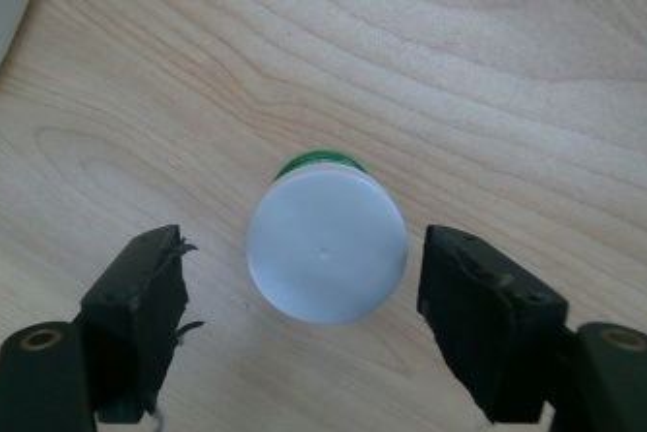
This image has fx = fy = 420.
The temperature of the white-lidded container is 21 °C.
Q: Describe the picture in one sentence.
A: Two black gripper fingers are open on either side of a container with a round white lid, seen from above on a light wood-grain surface.
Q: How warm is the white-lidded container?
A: 21 °C
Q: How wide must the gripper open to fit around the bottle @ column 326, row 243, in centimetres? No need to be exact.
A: About 4 cm.
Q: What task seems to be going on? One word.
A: Grasping
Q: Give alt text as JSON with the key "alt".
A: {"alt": "Top view of a round white lid on a container with a bit of green, between two black gripper fingers over a wooden surface"}
